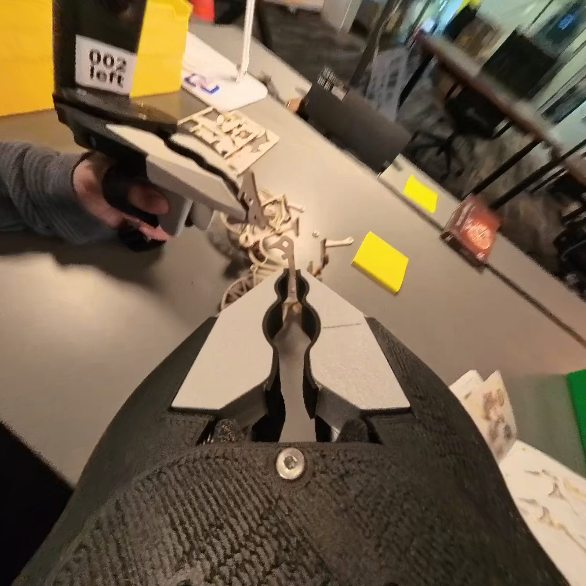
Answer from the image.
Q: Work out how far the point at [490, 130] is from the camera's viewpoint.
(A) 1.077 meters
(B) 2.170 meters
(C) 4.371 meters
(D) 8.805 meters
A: (B)
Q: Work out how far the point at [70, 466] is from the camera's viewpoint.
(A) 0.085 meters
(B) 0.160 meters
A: (B)
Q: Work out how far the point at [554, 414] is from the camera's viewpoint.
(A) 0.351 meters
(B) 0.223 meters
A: (A)
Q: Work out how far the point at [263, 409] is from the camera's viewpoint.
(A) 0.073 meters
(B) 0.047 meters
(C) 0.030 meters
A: (A)
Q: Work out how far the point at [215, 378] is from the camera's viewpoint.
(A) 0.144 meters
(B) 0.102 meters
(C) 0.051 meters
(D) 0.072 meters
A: (D)
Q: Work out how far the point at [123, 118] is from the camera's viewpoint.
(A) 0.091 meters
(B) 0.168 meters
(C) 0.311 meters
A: (B)
